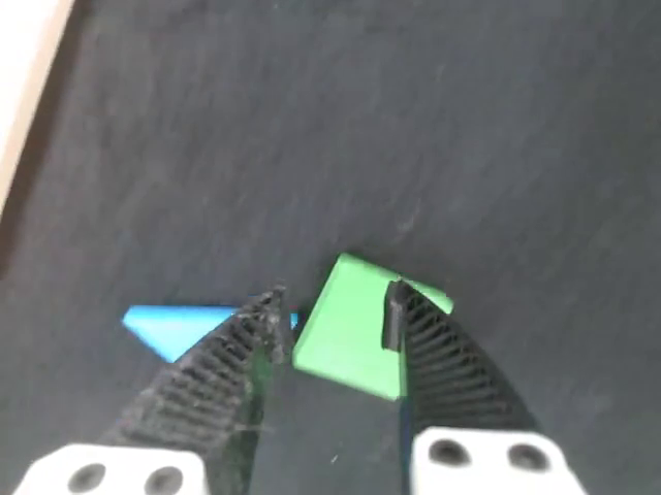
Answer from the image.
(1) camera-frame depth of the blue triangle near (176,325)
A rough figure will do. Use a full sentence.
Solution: The z-distance from the camera to the blue triangle near (176,325) is 14 cm.
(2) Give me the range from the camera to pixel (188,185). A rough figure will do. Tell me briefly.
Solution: Measured from the camera, pixel (188,185) is 13 cm away.
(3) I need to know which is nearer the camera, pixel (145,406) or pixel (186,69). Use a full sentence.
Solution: Of the two, pixel (145,406) and pixel (186,69), the one nearest the camera is pixel (145,406).
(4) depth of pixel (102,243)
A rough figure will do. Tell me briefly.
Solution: Pixel (102,243) sits 13 cm from the camera.
